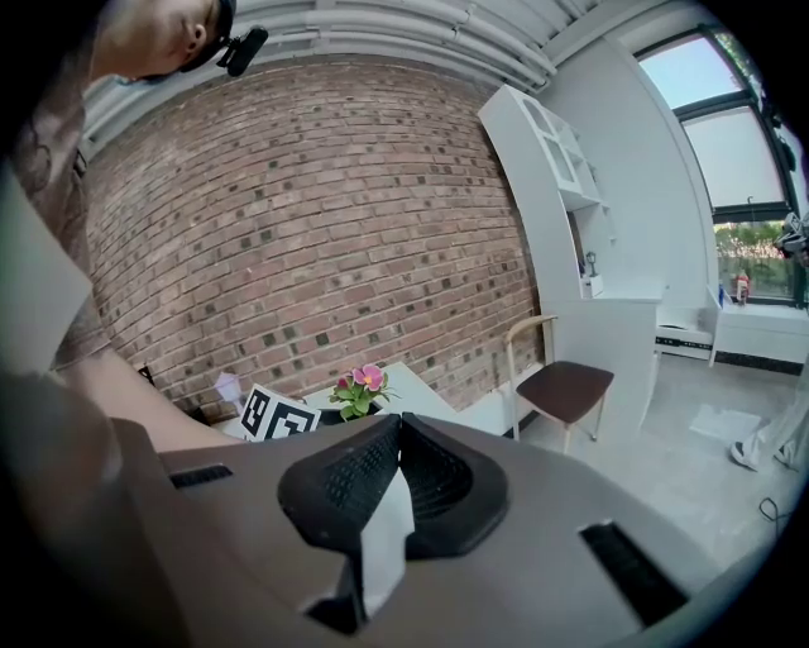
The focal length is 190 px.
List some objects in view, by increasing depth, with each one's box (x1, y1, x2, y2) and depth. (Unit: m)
1. pink potted flower: [330, 364, 398, 421]; 0.305 m
2. brown wooden chair: [506, 315, 614, 454]; 0.650 m

